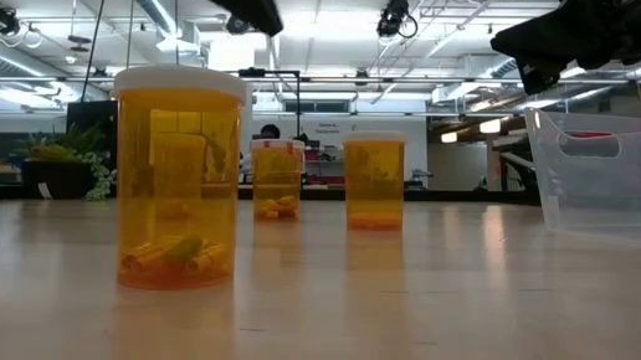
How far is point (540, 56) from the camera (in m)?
0.386
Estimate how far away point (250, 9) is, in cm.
34.9
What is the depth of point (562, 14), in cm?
36.1
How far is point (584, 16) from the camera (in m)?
0.351
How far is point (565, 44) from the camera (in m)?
0.354
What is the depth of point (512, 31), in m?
0.370
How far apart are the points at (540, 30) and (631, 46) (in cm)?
7.5
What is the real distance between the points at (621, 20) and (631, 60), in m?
0.061
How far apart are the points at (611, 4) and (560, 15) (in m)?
0.035
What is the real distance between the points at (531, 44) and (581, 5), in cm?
5.0
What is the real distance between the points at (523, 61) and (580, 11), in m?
0.059
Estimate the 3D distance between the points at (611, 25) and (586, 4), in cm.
2.6
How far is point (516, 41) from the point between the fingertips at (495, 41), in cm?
1.8
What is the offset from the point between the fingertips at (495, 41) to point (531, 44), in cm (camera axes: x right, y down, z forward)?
2.3, 0.6, -1.7
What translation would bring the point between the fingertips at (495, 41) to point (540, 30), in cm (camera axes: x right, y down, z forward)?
3.2, -0.6, -1.7
